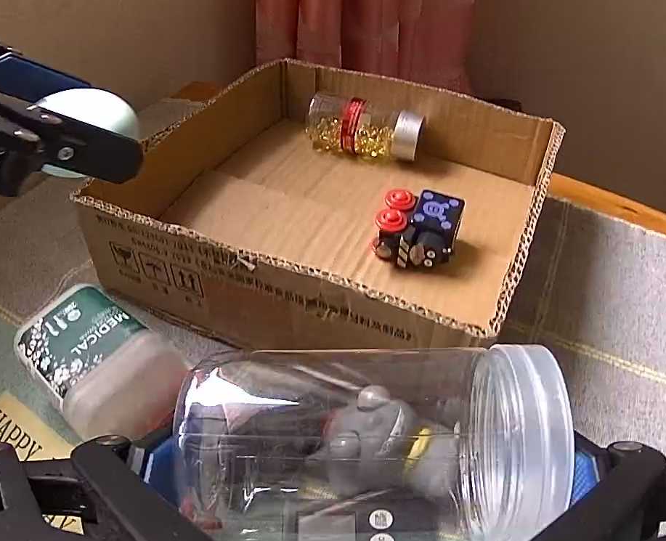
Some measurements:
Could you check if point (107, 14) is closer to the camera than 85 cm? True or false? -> True
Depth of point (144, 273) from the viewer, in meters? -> It's about 0.31 m away.
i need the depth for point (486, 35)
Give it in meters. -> It's 1.14 m away.
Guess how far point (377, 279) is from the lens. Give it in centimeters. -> The depth is 33 cm.
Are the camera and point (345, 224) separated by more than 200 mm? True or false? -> True
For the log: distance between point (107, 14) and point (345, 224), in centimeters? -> It comes to 34 cm.
